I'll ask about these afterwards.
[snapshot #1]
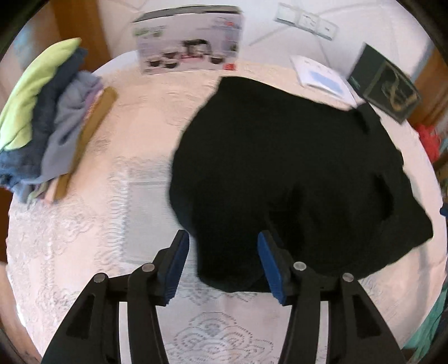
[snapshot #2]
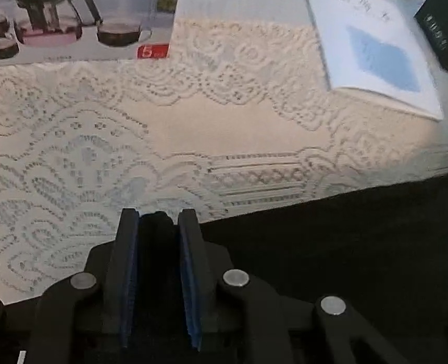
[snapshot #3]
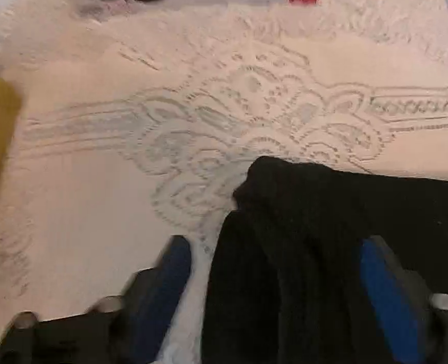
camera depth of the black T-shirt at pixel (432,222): 15 centimetres
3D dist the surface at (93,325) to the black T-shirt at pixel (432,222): 17 centimetres
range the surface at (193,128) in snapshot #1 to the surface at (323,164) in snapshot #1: 19 centimetres
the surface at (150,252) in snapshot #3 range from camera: 17 centimetres
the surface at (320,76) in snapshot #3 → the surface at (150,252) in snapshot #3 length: 15 centimetres
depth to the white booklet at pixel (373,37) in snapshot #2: 32 centimetres
